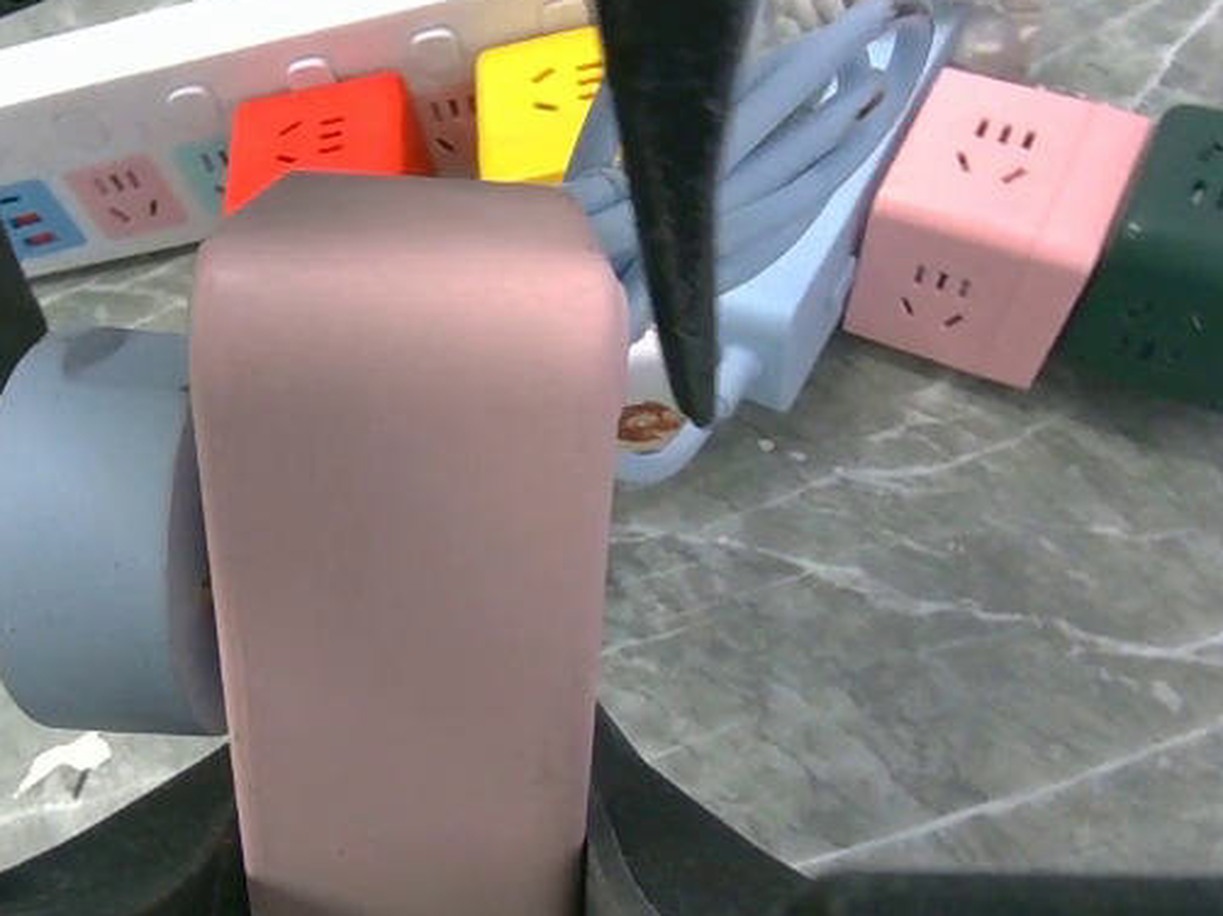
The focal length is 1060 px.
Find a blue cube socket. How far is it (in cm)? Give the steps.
Location: (37, 222)
Edges: (27, 181), (51, 255)
Size in the image = sqrt((51 - 27)^2 + (255 - 181)^2) = 78 px
Real size ≈ 3.0 cm
Depth = focal length * real size / size in the image = 1060 * 3.0 / 78 = 40.8 cm
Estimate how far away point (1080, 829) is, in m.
0.281
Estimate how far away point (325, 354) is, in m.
0.065
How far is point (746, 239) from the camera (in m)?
0.296
